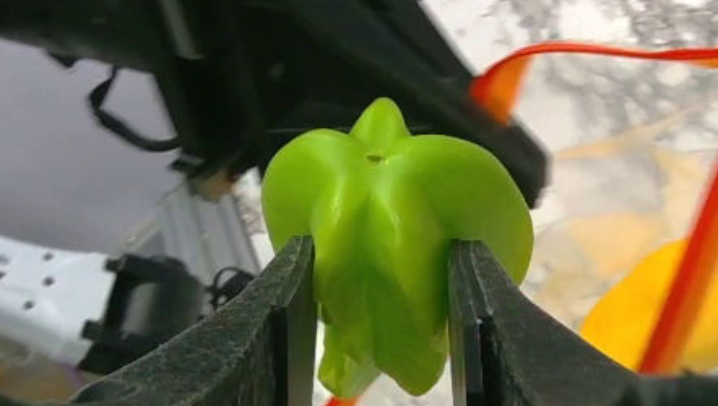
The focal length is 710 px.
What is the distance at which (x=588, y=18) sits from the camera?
557 mm

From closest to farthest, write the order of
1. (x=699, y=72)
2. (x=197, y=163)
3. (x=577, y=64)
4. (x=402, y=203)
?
1. (x=402, y=203)
2. (x=197, y=163)
3. (x=699, y=72)
4. (x=577, y=64)

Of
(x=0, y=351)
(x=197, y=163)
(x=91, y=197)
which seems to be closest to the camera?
(x=197, y=163)

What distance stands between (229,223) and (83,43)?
1.642ft

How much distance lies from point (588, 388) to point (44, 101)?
717 millimetres

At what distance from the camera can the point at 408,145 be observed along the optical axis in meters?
0.14

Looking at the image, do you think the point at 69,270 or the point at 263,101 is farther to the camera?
the point at 69,270

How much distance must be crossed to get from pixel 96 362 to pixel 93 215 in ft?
1.13

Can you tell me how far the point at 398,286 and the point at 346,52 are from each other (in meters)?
0.08

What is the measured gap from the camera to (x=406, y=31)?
0.19 metres

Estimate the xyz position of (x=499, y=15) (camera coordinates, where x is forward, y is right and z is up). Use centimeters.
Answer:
(62.5, 12.8, 17.1)

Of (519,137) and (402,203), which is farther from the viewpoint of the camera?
(519,137)

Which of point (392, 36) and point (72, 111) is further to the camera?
point (72, 111)

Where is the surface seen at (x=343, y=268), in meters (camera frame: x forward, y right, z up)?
(0.128, -0.003, -0.012)

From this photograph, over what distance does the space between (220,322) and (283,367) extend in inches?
0.48

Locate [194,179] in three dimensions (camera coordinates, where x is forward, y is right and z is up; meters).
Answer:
(0.210, -0.048, 0.007)

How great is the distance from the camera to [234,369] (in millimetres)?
82

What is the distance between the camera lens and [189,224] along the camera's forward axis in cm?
75.9

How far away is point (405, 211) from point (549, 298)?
13.84 inches

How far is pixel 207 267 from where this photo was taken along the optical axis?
702 mm

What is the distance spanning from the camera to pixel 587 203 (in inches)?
18.54

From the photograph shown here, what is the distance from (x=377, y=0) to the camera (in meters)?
0.19

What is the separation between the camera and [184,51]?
188 mm
